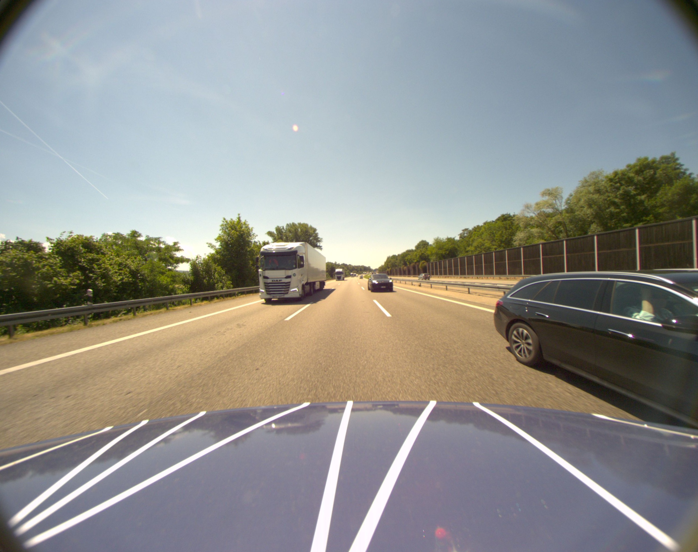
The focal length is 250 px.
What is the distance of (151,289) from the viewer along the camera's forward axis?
1592 cm

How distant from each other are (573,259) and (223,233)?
43.6 m

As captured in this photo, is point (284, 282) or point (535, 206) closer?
point (284, 282)

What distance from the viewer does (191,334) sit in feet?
25.0

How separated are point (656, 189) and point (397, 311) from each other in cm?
4873

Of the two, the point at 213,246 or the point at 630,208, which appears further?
the point at 630,208

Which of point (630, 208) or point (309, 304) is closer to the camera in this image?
point (309, 304)

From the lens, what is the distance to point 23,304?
10519 millimetres

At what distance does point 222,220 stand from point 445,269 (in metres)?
63.0

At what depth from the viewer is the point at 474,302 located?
5.53 metres

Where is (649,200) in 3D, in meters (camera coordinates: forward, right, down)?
(34.18, 41.66, -10.95)

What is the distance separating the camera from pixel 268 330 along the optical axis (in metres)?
7.79

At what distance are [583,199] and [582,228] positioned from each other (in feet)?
28.3

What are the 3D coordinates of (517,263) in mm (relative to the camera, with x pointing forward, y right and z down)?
(41366, 28295, -2633)

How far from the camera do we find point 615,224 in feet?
134

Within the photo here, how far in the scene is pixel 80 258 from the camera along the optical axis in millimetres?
12420

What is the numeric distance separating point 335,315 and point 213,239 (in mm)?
24335

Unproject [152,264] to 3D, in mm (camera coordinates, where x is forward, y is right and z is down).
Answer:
(15986, -12902, -923)

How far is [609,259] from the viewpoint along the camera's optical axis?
26699 millimetres

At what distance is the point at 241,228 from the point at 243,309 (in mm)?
18746

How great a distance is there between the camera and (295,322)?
9.00 meters

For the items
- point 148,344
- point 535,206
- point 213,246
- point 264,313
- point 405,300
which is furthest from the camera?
point 535,206

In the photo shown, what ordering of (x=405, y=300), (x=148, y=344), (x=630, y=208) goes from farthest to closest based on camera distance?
1. (x=630, y=208)
2. (x=405, y=300)
3. (x=148, y=344)
